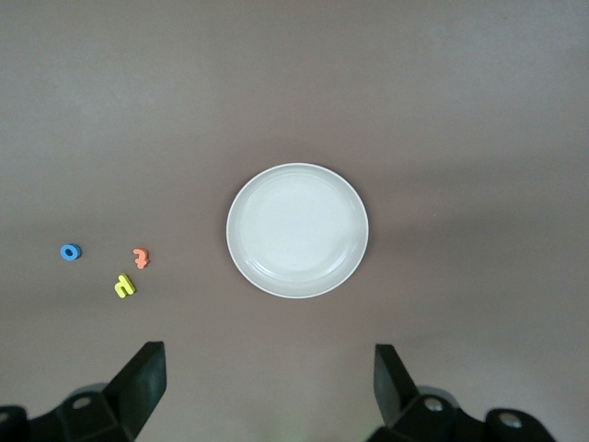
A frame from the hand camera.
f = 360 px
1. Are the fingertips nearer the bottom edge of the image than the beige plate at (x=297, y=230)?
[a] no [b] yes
b
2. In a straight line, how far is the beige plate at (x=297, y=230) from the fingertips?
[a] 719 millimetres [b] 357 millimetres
b
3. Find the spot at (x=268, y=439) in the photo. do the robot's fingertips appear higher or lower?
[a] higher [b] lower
a
